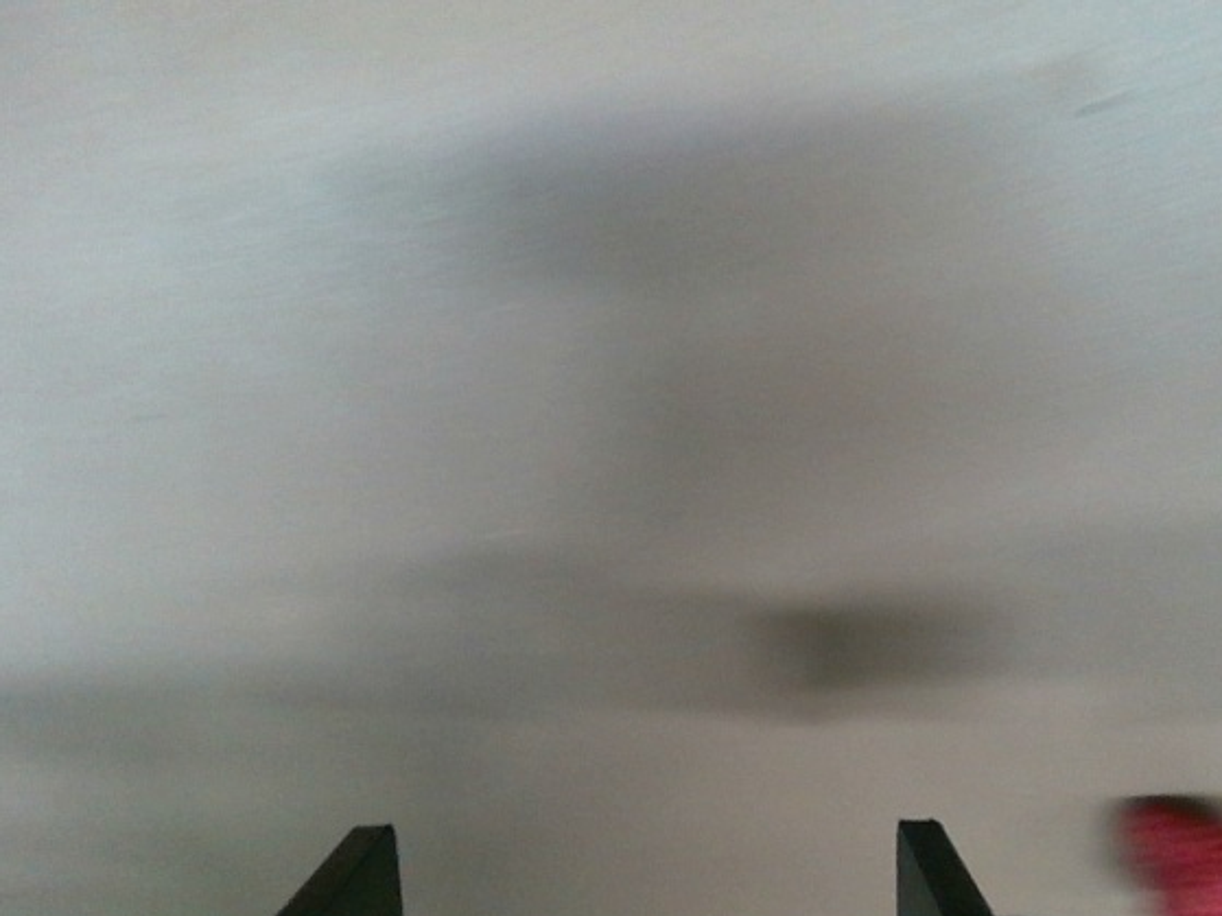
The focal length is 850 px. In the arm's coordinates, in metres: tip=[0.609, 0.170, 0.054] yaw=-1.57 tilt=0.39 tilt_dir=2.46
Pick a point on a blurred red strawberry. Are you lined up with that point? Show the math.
Blurred red strawberry: pixel (1207, 875)
Where the gripper would land: (723, 657)
Gap right in the picture ≈ 0.119 m
Gap up in the picture ≈ -0.032 m
Picture right, in the arm's axes = (cos(yaw), sin(yaw)) = (cos(-1.57), sin(-1.57)) = (0.001, -1.000)
Picture up, in the arm's axes = (-sin(yaw), cos(yaw)) = (1.000, 0.001)
Move = gap right × picture right + gap up × picture up = 0.119 × (0.001, -1.000) + (-0.032) × (1.000, 0.001) = (-0.032, -0.119) m
Goal = tip + move = (0.609, 0.170) + (-0.032, -0.119) = (0.577, 0.051) m
Distance to move = √((-0.032)² + (-0.119)²) = 0.123 m
Lined up (within 0.02 m)? 0.123 ≥ 0.02, so no
